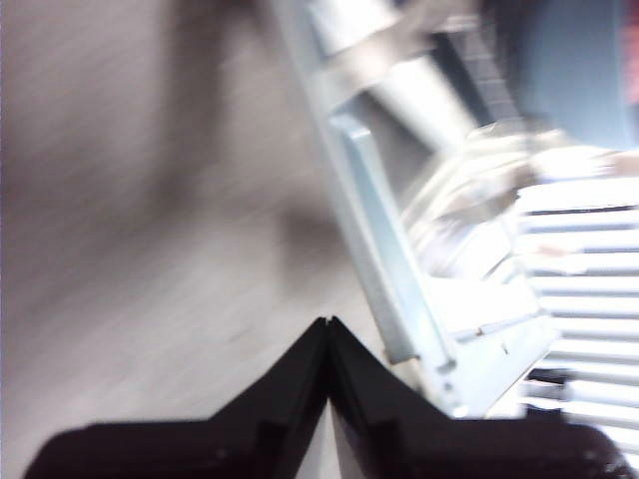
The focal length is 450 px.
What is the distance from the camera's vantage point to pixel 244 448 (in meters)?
0.05

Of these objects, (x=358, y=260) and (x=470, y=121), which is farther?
(x=470, y=121)

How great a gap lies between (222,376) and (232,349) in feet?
0.04

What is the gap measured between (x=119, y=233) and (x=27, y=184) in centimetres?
3.0

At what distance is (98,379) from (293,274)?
0.341ft

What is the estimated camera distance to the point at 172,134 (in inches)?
6.38

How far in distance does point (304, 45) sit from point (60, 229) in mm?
121

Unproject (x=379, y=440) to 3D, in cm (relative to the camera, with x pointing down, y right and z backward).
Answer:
(2.8, 0.7, -6.3)

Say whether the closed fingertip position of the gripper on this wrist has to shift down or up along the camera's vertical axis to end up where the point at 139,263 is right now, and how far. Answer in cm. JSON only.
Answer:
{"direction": "up", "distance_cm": 1.9}

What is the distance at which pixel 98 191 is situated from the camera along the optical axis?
139 mm

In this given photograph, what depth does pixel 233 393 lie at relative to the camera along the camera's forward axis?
0.19 meters

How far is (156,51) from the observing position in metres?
0.16

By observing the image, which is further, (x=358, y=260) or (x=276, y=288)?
(x=276, y=288)

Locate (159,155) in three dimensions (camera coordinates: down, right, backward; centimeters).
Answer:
(-2.9, -5.8, -15.7)

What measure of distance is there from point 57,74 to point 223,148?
0.216 ft

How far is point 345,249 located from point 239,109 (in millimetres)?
112

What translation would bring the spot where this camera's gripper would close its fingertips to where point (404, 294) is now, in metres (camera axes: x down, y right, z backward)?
(-0.008, 0.027, -0.025)

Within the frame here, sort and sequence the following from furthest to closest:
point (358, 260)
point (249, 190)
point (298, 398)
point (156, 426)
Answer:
point (249, 190), point (358, 260), point (298, 398), point (156, 426)

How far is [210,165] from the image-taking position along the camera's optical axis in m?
0.18

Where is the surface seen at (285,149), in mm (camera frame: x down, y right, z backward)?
(-44, -20, -219)

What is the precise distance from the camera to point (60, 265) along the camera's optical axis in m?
0.13

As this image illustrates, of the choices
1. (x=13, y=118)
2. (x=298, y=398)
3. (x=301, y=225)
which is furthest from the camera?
(x=301, y=225)

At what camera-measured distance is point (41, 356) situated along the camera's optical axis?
12.5 cm

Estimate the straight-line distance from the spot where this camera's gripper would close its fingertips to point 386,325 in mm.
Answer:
30

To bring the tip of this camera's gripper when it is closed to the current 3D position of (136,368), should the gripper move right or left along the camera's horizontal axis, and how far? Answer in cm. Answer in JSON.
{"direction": "left", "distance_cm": 6.3}

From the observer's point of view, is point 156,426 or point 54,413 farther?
point 54,413

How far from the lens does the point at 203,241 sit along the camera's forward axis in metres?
0.17
